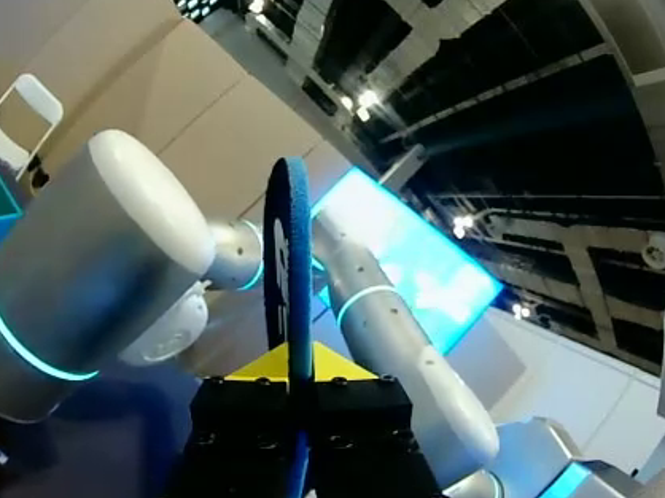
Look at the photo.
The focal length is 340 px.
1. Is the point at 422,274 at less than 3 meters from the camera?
Yes.
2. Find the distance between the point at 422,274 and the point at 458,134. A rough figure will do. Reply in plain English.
Looks like 5.7 meters.
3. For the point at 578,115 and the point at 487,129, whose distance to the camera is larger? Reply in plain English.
The point at 487,129 lies farther out.
